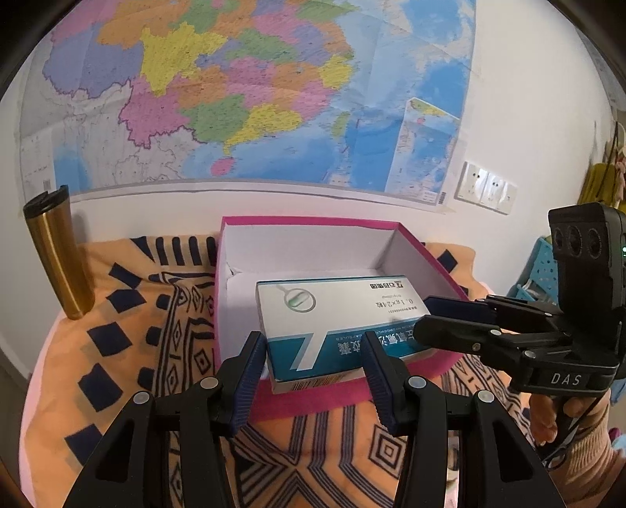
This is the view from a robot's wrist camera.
Question: From this vantage point, how far off is the map at x=250, y=93 (metres)? Round it.
Answer: The depth is 0.26 m.

Question: From this vantage point, how far off is the patterned orange cloth at x=128, y=351 (metres)? Round it.
Answer: The depth is 0.23 m.

Question: From this vantage point, how far off is the pink box at x=310, y=225 (metres)? Round it.
Answer: The depth is 0.36 m.

Question: From this vantage point, how far off is pixel x=310, y=209 (metres)? Round it.
Answer: The depth is 0.39 m.

